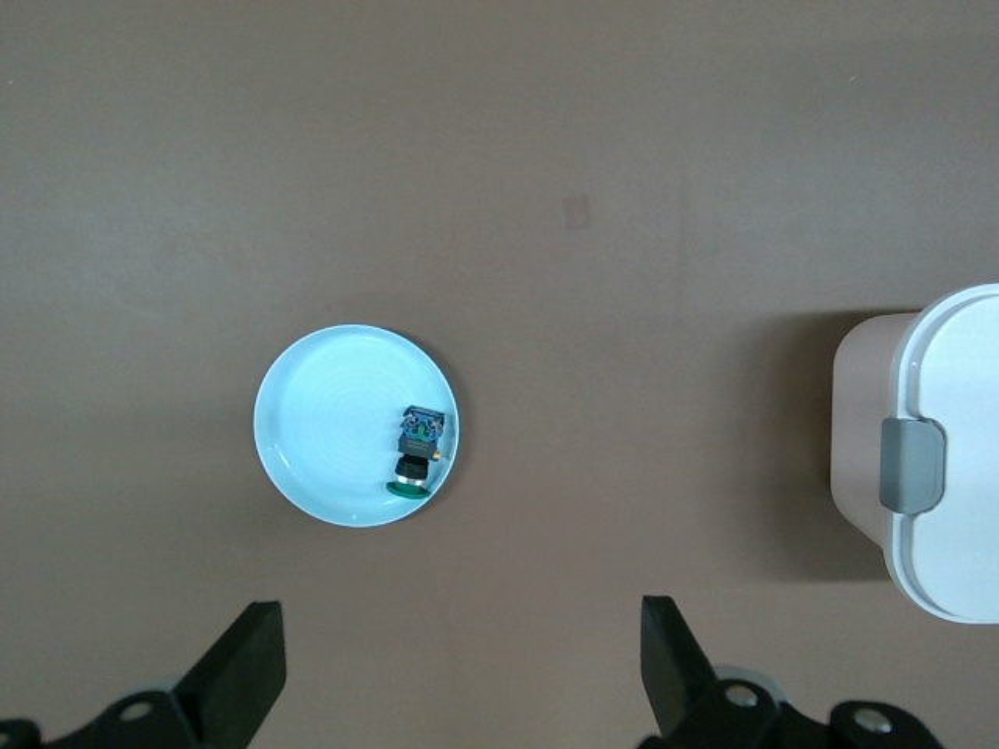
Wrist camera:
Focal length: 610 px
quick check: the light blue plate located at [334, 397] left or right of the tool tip Left
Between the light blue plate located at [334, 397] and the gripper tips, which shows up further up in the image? The light blue plate located at [334, 397]
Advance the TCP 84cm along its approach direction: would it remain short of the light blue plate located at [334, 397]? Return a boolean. False
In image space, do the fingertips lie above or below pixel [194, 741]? Above
